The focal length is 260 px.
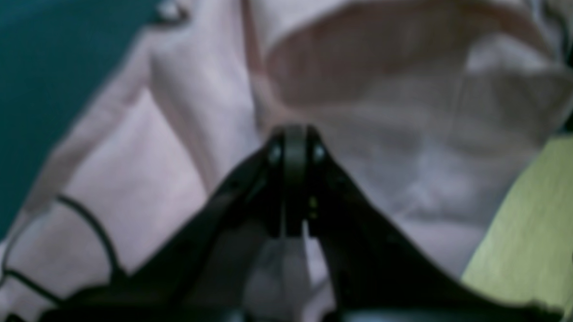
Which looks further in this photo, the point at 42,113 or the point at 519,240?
the point at 519,240

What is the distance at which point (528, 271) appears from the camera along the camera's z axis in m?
1.078

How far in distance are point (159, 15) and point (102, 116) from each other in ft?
0.182

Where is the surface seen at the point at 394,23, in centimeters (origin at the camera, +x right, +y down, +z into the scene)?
(5.5, -7.0, 13.3)

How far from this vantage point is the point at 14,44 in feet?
0.393

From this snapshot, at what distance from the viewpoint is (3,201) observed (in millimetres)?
119

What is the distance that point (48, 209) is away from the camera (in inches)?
4.50

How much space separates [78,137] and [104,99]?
0.021 m

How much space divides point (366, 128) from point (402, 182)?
1.35 inches

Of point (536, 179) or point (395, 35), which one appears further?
point (536, 179)

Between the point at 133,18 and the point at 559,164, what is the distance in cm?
162.0

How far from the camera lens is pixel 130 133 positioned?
12.3 cm

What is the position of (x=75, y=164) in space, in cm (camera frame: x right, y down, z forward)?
(-9.6, 0.2, 12.1)

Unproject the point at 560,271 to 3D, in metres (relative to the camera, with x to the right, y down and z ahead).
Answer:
(1.235, 0.496, 1.105)

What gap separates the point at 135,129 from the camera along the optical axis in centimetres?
12.3

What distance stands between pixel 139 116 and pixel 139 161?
0.070 ft

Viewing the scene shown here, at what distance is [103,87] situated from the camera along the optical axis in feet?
0.415

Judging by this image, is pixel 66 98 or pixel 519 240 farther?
pixel 519 240

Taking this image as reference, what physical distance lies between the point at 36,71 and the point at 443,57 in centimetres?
19.9

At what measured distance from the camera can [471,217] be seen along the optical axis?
0.149 meters

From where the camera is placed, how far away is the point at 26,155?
121mm
